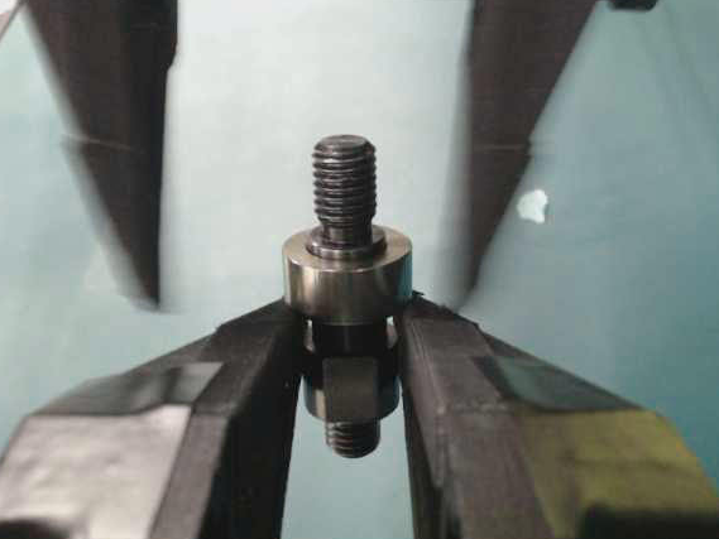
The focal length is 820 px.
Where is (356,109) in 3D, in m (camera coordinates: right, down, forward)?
(-0.001, -0.067, 0.343)

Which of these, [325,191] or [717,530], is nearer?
[717,530]

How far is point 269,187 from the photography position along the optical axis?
1.052ft

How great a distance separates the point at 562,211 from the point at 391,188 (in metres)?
0.06

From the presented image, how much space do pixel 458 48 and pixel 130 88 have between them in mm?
251

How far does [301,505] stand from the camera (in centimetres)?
22.9

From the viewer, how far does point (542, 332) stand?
0.835ft

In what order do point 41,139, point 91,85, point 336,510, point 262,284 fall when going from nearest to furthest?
1. point 91,85
2. point 336,510
3. point 262,284
4. point 41,139

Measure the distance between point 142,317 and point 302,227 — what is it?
65 mm

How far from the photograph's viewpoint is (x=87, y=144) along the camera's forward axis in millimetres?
134

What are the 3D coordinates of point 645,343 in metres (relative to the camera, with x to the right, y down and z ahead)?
(0.086, 0.022, 0.246)

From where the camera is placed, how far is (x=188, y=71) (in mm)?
383

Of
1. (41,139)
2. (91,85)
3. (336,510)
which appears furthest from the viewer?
(41,139)

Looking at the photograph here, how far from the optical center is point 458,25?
0.37 metres

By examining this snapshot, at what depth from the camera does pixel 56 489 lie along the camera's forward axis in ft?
0.23

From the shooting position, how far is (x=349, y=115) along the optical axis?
341mm

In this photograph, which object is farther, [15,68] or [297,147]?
[15,68]

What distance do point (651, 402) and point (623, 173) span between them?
0.311ft

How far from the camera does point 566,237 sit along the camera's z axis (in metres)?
0.28

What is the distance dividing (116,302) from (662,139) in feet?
0.68

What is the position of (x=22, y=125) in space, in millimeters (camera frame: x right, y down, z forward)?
(-154, -66, 377)

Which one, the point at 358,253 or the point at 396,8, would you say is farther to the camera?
the point at 396,8

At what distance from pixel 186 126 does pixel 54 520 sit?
304 mm
